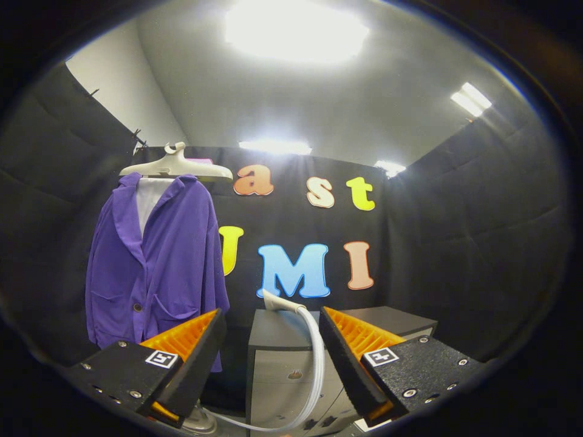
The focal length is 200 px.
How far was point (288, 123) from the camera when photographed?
257.6 centimetres

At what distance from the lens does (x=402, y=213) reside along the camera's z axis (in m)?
1.07

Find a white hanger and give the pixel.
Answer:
(175, 165)

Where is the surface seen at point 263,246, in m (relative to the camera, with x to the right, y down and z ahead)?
(-0.137, 0.162, 0.978)

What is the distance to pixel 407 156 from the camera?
2.87 metres

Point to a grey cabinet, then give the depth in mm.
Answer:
(277, 352), 324 mm

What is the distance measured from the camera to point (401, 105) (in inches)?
73.44

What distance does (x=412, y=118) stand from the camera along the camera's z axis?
6.630 feet

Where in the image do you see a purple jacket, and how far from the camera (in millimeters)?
[152,266], 346 millimeters

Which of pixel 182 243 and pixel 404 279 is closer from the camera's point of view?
pixel 182 243

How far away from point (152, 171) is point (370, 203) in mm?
1160

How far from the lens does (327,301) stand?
2.918 feet

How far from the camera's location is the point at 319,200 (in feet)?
3.76

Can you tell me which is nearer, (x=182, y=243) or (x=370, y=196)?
(x=182, y=243)

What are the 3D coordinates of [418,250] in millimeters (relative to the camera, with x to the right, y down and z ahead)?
(675, 182, 889)

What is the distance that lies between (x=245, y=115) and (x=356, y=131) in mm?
1626

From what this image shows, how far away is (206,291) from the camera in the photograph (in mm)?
387

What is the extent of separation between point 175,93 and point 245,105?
40.78 inches

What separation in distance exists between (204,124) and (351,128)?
2236 millimetres

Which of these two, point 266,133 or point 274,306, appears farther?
point 266,133
